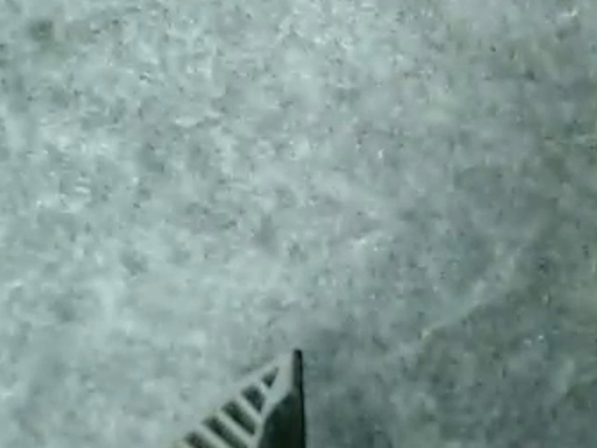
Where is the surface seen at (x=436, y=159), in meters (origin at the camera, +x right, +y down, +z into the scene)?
(0.026, -0.012, 0.148)

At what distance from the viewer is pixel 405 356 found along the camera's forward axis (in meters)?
0.14

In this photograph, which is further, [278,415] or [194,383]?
[194,383]

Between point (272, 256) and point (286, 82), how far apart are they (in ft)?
0.11

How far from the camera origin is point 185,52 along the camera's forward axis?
151 millimetres

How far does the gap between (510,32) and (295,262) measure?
0.203ft

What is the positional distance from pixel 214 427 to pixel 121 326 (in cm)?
3.9

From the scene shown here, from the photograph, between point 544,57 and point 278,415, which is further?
point 544,57

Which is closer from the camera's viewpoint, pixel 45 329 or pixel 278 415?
pixel 278 415

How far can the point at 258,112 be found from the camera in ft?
0.49

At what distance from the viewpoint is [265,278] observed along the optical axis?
142 mm

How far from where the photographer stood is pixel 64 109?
0.15 m

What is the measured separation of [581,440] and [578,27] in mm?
79

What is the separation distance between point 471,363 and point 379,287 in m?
0.02

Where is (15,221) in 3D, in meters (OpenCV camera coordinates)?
(-0.048, 0.000, 0.143)

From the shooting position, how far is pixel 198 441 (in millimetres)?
104

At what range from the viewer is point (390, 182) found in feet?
0.48

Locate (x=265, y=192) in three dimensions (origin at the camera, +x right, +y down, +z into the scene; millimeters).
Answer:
(-6, -6, 146)

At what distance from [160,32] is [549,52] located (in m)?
0.07

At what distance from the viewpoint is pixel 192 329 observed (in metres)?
0.14

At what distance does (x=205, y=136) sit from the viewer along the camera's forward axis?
0.15 meters
